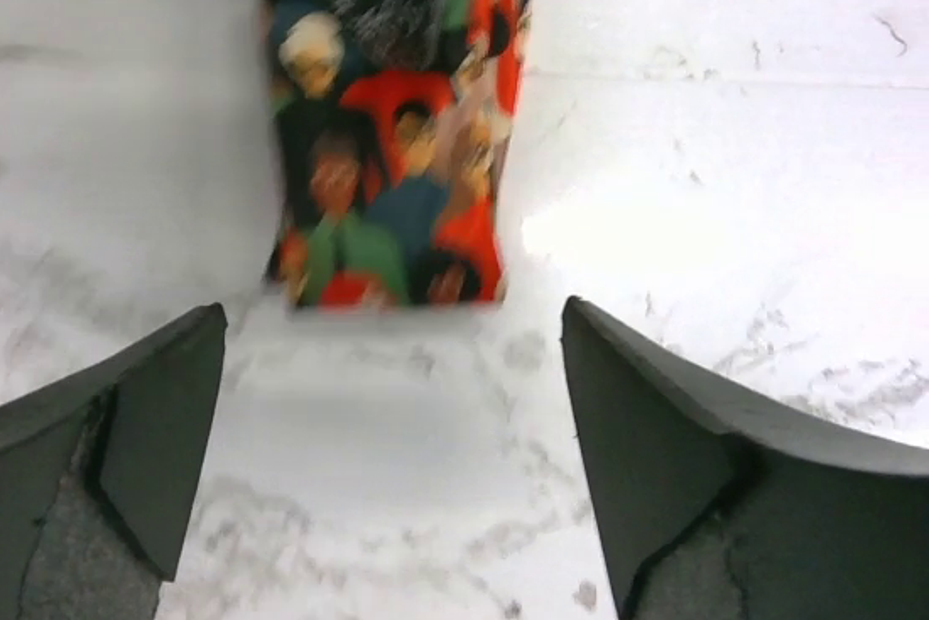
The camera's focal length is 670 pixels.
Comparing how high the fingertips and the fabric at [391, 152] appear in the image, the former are lower.
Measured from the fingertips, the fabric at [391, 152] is 3.7 cm away.
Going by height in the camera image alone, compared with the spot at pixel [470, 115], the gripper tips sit lower.
